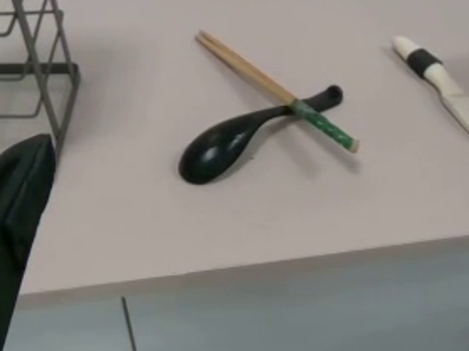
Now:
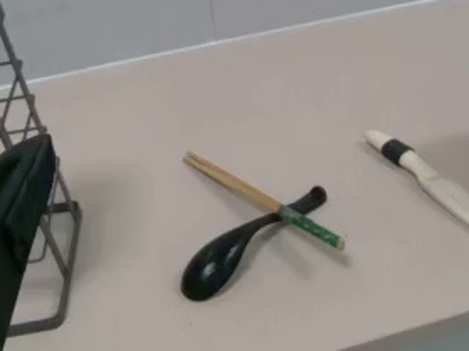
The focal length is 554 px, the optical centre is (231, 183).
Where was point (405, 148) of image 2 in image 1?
[433, 60]
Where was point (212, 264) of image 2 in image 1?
[215, 149]
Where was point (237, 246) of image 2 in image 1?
[244, 134]
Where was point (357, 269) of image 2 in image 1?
[365, 175]
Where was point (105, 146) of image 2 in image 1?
[112, 12]
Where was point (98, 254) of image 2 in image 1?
[94, 122]
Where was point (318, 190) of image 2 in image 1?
[335, 89]
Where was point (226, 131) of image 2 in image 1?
[244, 15]
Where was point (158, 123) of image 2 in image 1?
out of view
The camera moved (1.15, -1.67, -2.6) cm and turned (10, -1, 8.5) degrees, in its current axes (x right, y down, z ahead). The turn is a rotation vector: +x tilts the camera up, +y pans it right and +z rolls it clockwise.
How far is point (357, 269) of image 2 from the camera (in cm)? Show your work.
Same point in image 1: (365, 175)
Lens distortion: small
Without the rotation = (365, 175) rotated by (-10, 1, -8.5) degrees = (381, 251)
Disparity in x = 381 - 357 = 24 px
Pixels from centre = 381 - 231 = 150 px
Depth = (focal length × move right - pixels from centre × move ahead) / disparity = (554 × 1.15 - 150 × (-2.6)) / 24 = (637.1 - (-390)) / 24 = 1027.1 / 24 = 42.8 cm
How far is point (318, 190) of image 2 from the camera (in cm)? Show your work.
Same point in image 1: (335, 89)
Lens distortion: small
Without the rotation = (335, 89) rotated by (-10, 1, -8.5) degrees = (335, 171)
Disparity in y = 171 - 190 = -19 px
Pixels from centre = 171 - 183 = -12 px
Depth = (focal length × move down - pixels from centre × move ahead) / disparity = (554 × (-1.67) - (-12) × (-2.6)) / (-19) = (-925.18 - 31.2) / (-19) = -956.38 / (-19) = 50.3 cm
